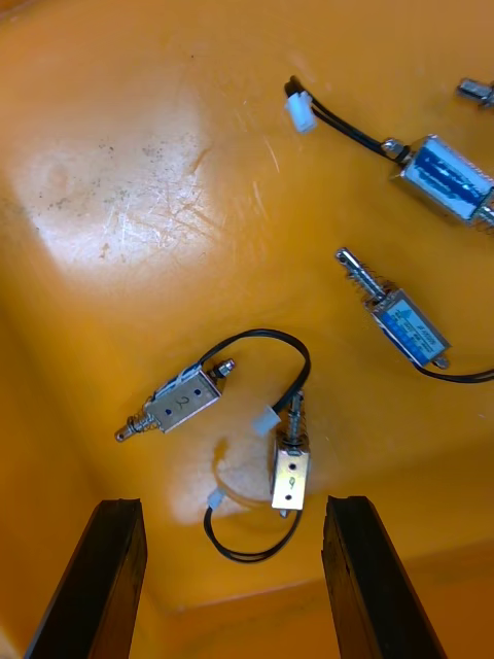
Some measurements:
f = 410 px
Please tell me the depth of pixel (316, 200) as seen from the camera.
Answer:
15.0 cm
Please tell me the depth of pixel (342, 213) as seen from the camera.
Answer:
15.1 cm
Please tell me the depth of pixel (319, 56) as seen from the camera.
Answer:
13.7 cm
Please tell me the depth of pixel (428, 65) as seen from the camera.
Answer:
13.5 cm
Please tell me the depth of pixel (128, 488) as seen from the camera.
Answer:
19.0 cm
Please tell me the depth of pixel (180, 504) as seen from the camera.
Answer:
19.1 cm
